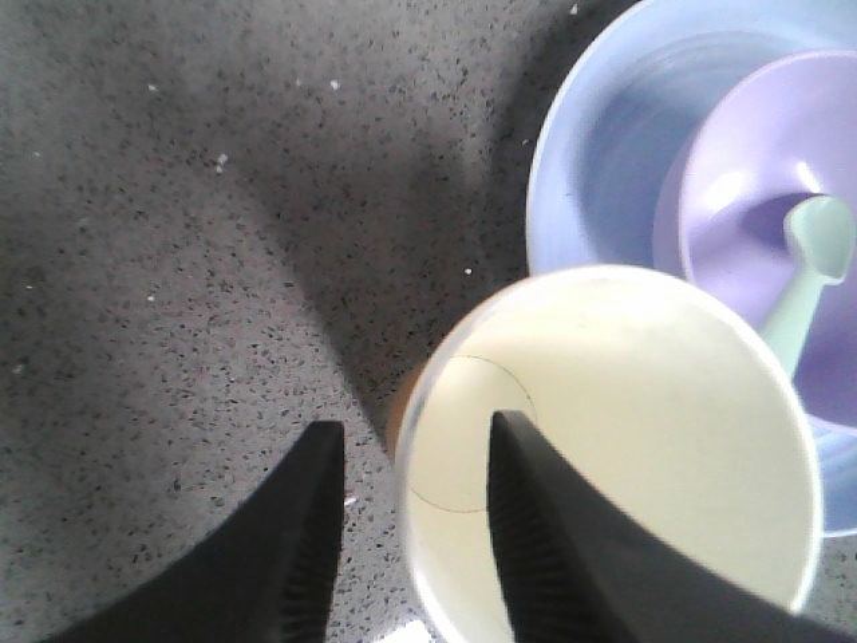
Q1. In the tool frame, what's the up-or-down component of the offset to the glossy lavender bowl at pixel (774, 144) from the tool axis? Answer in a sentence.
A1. Measured in the wrist cam image, the glossy lavender bowl at pixel (774, 144)'s vertical distance from the end effector's aim line is 28 mm up.

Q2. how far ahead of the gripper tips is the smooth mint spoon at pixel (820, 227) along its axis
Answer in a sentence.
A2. Moving straight along its axis, the tool tip reaches the level of the smooth mint spoon at pixel (820, 227) after 163 mm.

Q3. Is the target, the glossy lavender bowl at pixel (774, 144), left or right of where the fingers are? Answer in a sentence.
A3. The glossy lavender bowl at pixel (774, 144) lies to the gripper's right.

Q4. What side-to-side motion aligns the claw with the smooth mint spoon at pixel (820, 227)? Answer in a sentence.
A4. The TCP must translate sideways to align with the smooth mint spoon at pixel (820, 227), by 171 mm to the right.

